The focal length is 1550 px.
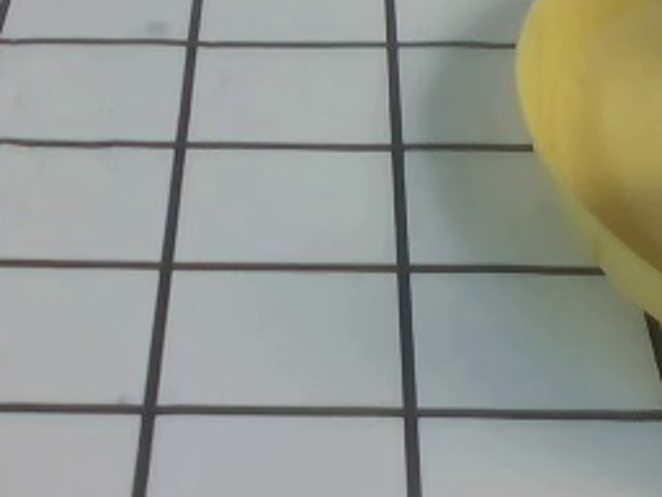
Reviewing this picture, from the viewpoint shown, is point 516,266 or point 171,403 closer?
point 171,403

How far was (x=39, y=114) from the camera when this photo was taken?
358 millimetres

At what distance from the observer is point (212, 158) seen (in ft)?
1.133

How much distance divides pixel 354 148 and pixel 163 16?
7.2 cm

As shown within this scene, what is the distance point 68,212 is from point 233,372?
6.1 centimetres

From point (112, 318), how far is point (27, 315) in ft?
0.056

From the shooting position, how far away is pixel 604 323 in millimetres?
305

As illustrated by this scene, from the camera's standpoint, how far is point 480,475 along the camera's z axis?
277mm

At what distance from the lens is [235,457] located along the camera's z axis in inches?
11.05

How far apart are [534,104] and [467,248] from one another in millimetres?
36

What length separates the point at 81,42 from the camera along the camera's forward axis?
1.248 feet

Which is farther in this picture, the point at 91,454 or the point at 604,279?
the point at 604,279

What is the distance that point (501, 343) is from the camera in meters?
0.301

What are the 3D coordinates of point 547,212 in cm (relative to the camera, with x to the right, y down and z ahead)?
(4.6, -0.8, 33.1)

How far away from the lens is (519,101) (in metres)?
0.328

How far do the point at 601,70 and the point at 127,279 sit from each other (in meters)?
0.124

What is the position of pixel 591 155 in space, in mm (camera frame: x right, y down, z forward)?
(57, -20, 340)

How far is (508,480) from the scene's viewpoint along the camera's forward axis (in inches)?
10.87

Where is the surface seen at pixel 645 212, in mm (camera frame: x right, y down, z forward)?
(66, -8, 327)

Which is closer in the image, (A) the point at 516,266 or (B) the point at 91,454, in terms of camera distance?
(B) the point at 91,454

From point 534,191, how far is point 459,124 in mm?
28
